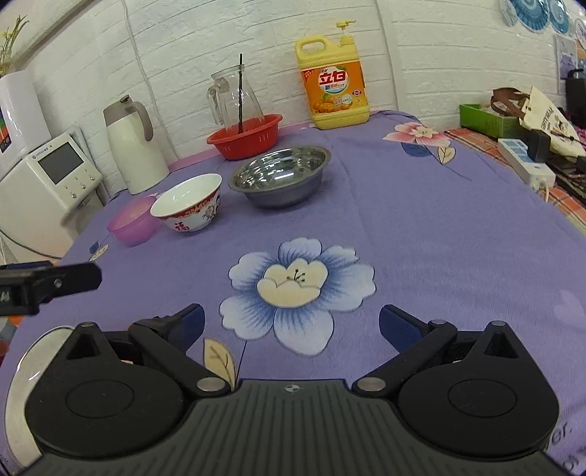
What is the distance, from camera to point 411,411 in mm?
44

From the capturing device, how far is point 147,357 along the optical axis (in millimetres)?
67

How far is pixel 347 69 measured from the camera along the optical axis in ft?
1.704

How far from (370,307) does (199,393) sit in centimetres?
16.8

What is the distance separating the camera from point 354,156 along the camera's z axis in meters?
0.433

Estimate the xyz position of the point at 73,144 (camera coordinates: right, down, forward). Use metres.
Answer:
(-0.686, -0.290, 0.607)

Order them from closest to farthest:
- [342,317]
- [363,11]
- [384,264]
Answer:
[342,317] < [384,264] < [363,11]

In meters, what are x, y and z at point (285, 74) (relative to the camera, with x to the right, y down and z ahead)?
(-0.021, -0.425, 0.618)

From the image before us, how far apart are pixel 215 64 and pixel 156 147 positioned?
268 millimetres

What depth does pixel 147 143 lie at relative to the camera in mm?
589

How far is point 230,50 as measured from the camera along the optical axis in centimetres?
56.9

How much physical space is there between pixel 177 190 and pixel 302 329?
30.5 centimetres

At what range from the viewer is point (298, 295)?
0.227 metres

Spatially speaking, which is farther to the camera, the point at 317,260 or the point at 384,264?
the point at 317,260

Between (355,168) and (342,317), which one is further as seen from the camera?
(355,168)

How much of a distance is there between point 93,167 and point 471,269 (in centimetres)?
95.0

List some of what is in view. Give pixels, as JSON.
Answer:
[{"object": "power strip", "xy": [527, 163]}]

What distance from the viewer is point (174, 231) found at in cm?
38.1
